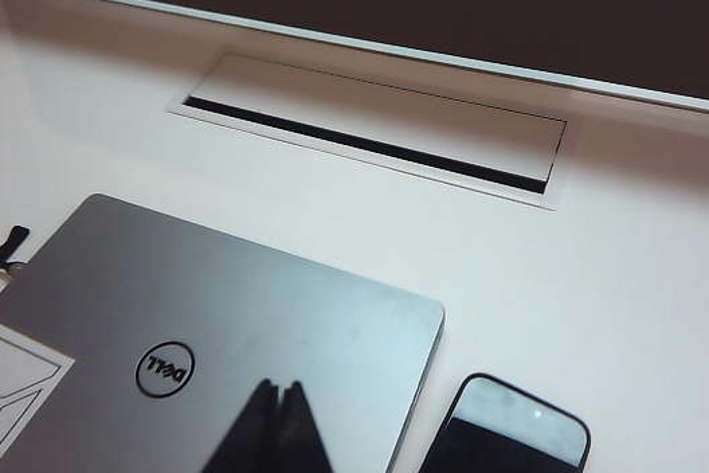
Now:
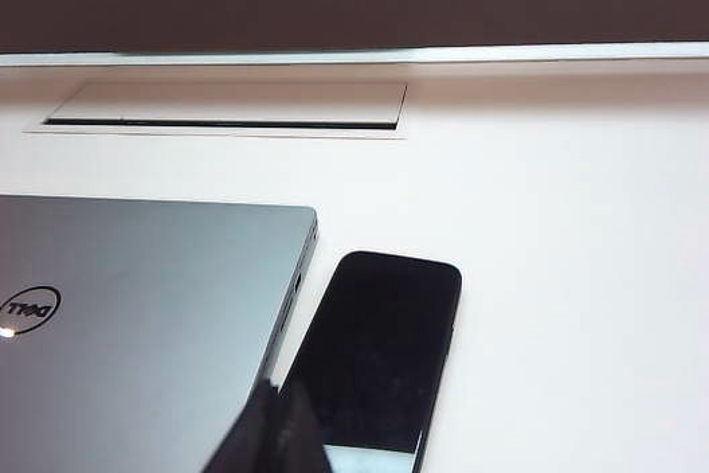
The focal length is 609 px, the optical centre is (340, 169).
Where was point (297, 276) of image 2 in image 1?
[419, 391]
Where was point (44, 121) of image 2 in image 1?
[185, 100]
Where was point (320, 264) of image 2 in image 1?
[442, 370]
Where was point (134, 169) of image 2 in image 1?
[267, 188]
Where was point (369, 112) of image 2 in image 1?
[520, 159]
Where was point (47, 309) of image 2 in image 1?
[182, 374]
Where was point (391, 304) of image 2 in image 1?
[511, 460]
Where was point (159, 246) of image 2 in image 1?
[286, 318]
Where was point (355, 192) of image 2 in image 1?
[488, 278]
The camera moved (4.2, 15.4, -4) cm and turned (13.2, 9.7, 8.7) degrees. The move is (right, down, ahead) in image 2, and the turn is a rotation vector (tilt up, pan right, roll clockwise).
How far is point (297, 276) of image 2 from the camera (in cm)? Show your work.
Match in image 1: (419, 391)
Lens distortion: small
Without the rotation = (419, 391) rotated by (-13.2, -9.7, -8.7) degrees = (366, 554)
Disparity in y = 554 - 276 = 278 px
Pixels from centre = 554 - 169 = 385 px
Depth = (focal length * move down - pixels from centre * move ahead) / disparity = (609 * 15.4 - 385 * (-4)) / 278 = (9378.6 - (-1540)) / 278 = 10918.6 / 278 = 39.3 cm
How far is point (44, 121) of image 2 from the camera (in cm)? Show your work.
Match in image 1: (185, 100)
Lens distortion: small
Without the rotation = (185, 100) rotated by (-13.2, -9.7, -8.7) degrees = (70, 275)
Disparity in y = 275 - 121 = 154 px
Pixels from centre = 275 - 169 = 106 px
Depth = (focal length * move down - pixels from centre * move ahead) / disparity = (609 * 15.4 - 106 * (-4)) / 154 = (9378.6 - (-424)) / 154 = 9802.6 / 154 = 63.7 cm
